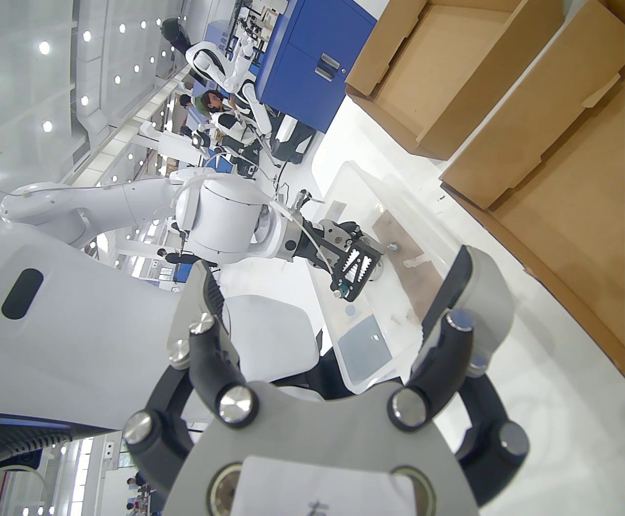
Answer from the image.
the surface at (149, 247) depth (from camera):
4.70 m
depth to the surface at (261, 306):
0.48 m
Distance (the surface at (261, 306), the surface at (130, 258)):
5.57 m
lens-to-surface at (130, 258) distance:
4.59 m
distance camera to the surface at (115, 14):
3.68 m
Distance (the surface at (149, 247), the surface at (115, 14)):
4.46 m
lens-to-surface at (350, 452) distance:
0.05 m
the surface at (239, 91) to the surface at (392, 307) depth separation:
1.70 m
